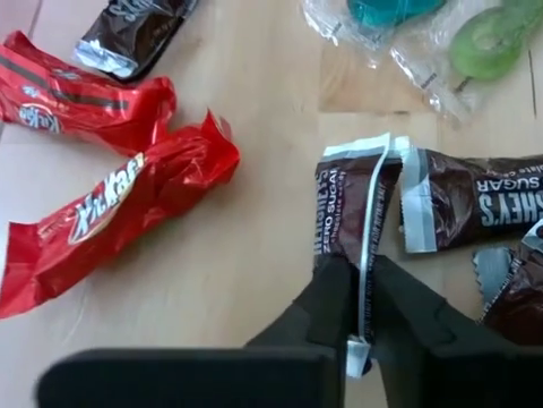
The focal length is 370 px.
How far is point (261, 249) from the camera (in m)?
0.125
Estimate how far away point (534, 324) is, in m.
0.098
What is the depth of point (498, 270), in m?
0.113
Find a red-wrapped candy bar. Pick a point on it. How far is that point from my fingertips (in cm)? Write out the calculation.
Where the fingertips would meet: pixel (358, 271), depth ≈ 11.0 cm
Red-wrapped candy bar: pixel (154, 188), depth ≈ 11.3 cm
Ahead = object depth − fingertip depth = 11.3 − 11.0 = 0.3 cm
Right of the fingertips ≈ -6.3 cm
Down from the fingertips ≈ -2.5 cm
Distance = √(ahead² + right² + down²) = √(0.3² + (-6.3)² + (-2.5)²) = 6.8 cm
